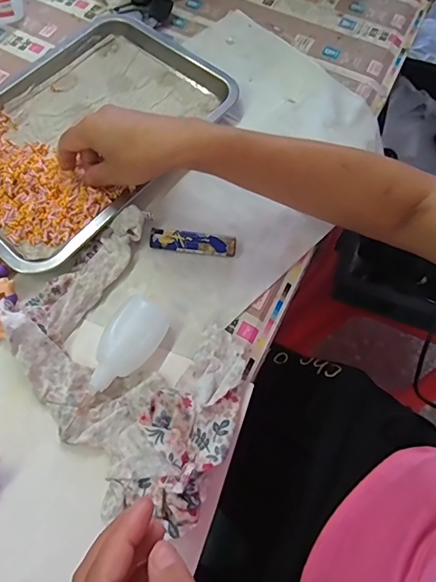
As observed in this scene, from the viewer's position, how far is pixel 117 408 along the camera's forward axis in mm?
356

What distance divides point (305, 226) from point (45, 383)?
27.3cm

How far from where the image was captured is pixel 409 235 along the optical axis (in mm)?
379

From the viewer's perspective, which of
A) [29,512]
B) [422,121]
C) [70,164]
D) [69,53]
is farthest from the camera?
[422,121]

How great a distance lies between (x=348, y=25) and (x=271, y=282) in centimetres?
37.2

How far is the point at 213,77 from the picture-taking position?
1.584 feet

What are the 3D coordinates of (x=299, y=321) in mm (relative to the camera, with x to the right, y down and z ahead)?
(199, 71, 1148)

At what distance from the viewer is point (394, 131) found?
0.763 meters

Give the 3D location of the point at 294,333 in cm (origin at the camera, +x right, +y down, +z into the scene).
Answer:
(18.6, 10.2, 115.3)

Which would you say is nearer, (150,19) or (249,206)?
(249,206)

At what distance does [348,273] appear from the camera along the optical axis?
591 mm

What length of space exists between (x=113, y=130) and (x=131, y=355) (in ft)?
0.602

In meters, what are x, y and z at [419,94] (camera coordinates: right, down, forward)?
(0.335, -0.330, 0.744)

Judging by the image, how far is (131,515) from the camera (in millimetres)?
254

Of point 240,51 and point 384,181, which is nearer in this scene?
point 384,181

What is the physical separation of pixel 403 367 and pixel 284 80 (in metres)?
0.810

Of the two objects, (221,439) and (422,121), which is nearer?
(221,439)

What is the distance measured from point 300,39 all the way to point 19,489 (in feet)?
1.822

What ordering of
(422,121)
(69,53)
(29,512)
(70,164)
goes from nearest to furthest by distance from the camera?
1. (29,512)
2. (70,164)
3. (69,53)
4. (422,121)

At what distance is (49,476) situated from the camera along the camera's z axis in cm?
34.1

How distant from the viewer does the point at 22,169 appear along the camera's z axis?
411 mm

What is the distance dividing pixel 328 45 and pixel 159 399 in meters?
0.462

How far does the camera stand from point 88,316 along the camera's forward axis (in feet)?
1.276
